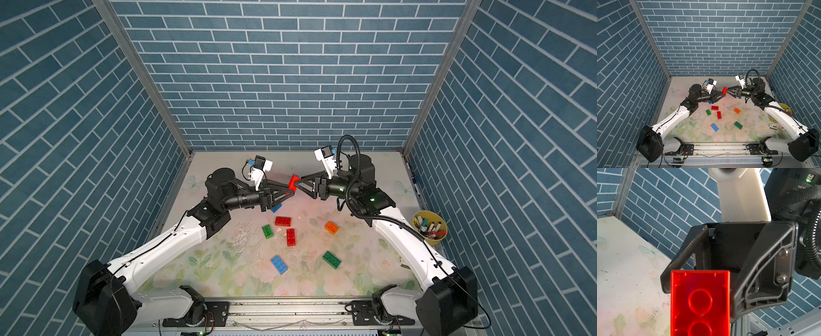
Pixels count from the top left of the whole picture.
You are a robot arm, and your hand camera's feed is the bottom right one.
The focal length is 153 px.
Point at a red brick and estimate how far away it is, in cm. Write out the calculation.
Pixel: (700, 316)
Edges: (670, 325), (729, 325)
Apparent span = 729 - 670 = 59 px
Real span: about 3.0 cm
Distance from the camera = focal length * real span / apparent span = 153 * 3.0 / 59 = 7.8 cm
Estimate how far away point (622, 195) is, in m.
0.710
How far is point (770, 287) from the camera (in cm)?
14.0
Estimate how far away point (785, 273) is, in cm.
13.7
